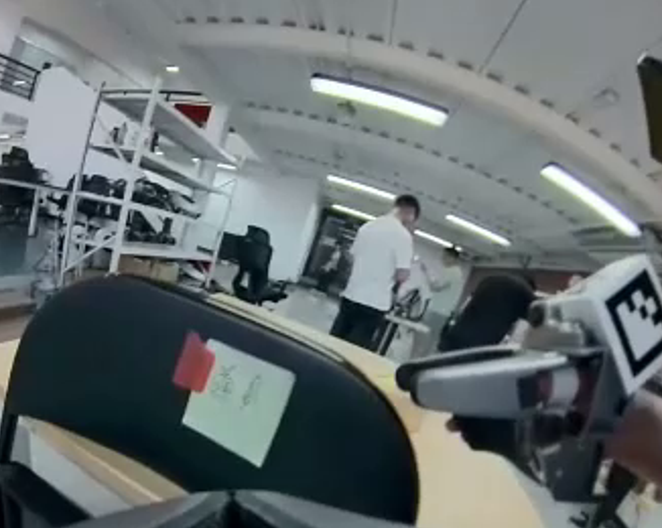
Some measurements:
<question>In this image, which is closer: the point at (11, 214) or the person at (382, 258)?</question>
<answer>the person at (382, 258)</answer>
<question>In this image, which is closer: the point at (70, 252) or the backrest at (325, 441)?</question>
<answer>the backrest at (325, 441)</answer>
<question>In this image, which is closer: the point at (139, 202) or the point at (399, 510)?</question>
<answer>the point at (399, 510)</answer>
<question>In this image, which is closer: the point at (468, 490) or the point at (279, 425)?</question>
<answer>the point at (279, 425)</answer>
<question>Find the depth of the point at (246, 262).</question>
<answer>about 3.11 m</answer>
